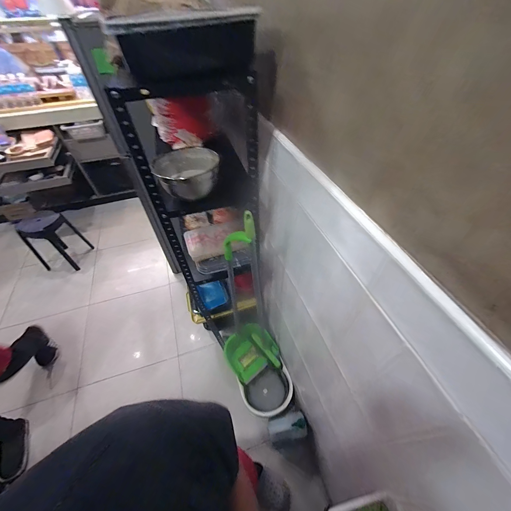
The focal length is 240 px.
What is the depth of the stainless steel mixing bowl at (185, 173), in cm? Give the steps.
Edges: (150, 169), (219, 169)
Real size ≈ 20.0 cm
Apparent size = 219 - 150 = 69 px
Distance = focal length · real size / apparent size = 240 · 20.0 / 69 = 69.6 cm
